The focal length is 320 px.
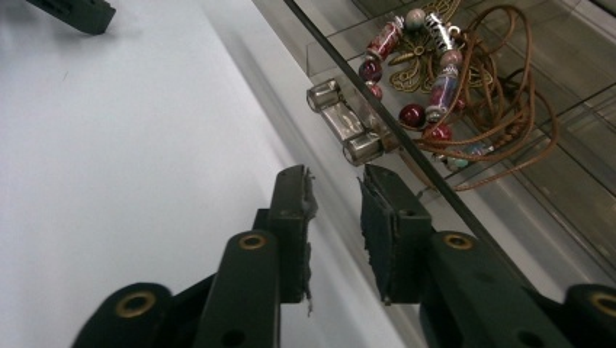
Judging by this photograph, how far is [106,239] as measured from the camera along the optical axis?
0.133 metres

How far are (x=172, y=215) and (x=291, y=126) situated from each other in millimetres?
72

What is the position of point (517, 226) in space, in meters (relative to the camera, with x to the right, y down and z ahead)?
(0.095, 0.024, 0.142)

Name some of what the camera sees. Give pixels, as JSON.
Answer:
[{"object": "beaded necklace", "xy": [436, 80]}]

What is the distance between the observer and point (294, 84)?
179mm

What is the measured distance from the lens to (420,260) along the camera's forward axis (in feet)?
0.242

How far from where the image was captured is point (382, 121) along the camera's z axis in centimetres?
9.5

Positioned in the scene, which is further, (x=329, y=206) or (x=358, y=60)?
(x=358, y=60)

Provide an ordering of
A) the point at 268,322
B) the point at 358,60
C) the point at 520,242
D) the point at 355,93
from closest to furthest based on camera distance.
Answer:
the point at 268,322, the point at 355,93, the point at 520,242, the point at 358,60

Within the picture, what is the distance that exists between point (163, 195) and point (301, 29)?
13.3 cm

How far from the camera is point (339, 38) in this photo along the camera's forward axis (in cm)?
19.8

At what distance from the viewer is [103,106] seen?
16.7 centimetres

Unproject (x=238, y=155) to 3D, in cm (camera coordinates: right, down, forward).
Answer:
(-3.4, -0.9, 15.5)

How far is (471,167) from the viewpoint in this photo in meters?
0.155

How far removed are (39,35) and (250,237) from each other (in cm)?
21.5

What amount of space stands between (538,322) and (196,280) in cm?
11.3

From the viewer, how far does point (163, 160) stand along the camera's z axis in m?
0.152

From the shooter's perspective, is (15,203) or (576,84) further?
(576,84)
